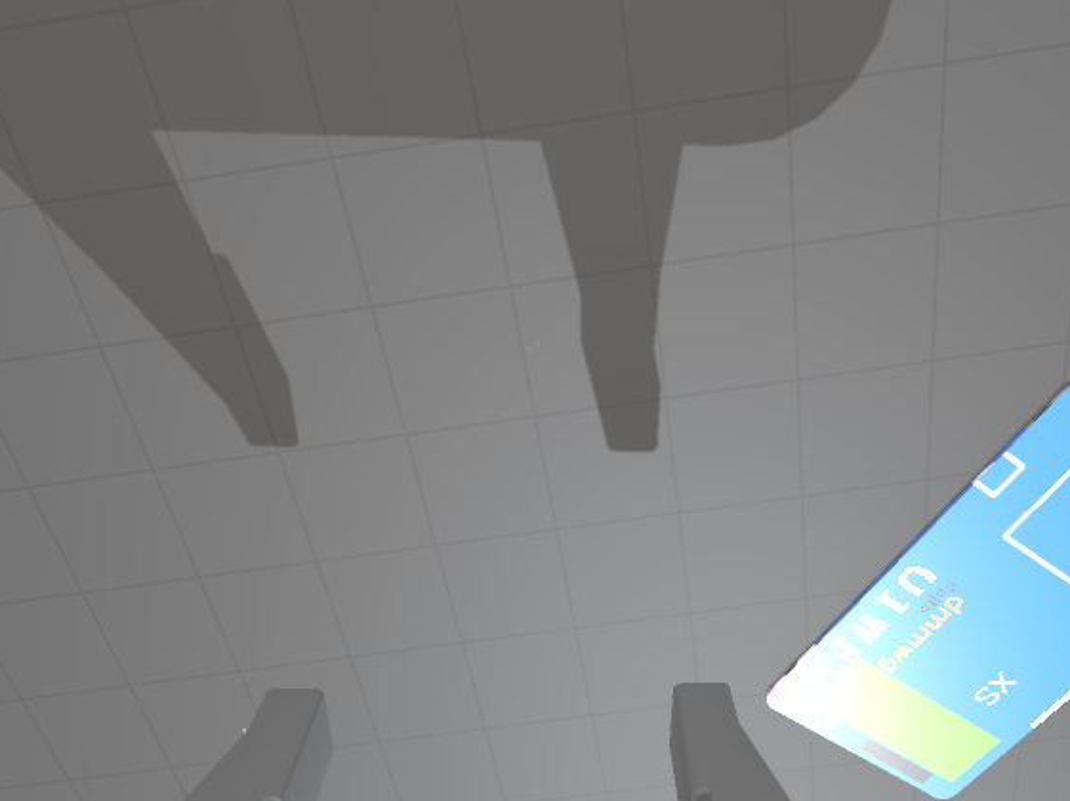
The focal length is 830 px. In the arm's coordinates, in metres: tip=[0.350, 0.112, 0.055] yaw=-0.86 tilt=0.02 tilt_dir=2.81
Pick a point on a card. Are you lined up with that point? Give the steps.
Card: at (1015, 595)
Where the gripper would land: (518, 577)
Offset right in the picture ≈ 0.097 m
Offset up in the picture ≈ -0.003 m
Picture right, in the arm's axes = (cos(yaw), sin(yaw)) = (cos(-0.86), sin(-0.86)) = (0.652, -0.758)
Picture up, in the arm's axes = (-sin(yaw), cos(yaw)) = (0.758, 0.652)
Move = offset right · picture right + offset up · picture up = 0.097 · (0.652, -0.758) + (-0.003) · (0.758, 0.652) = (0.061, -0.075) m
Goal = tip + move = (0.350, 0.112) + (0.061, -0.075) = (0.411, 0.037) m
Distance to move = √(0.061² + (-0.075)²) = 0.097 m
Lined up (within 0.02 m)? 0.097 ≥ 0.02, so no
